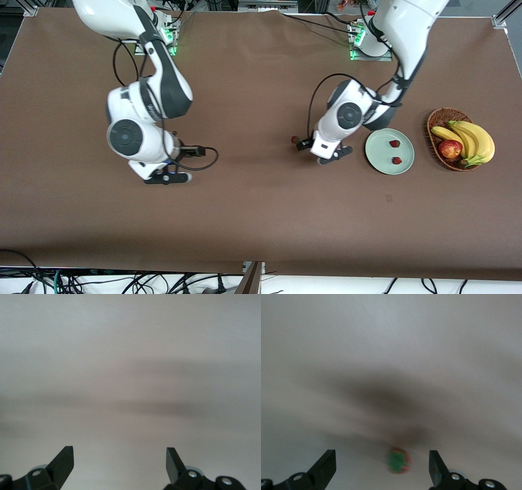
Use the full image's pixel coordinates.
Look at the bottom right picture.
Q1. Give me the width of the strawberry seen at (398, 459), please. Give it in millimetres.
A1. 33 millimetres

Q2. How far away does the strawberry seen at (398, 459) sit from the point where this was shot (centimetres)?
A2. 22.5 centimetres

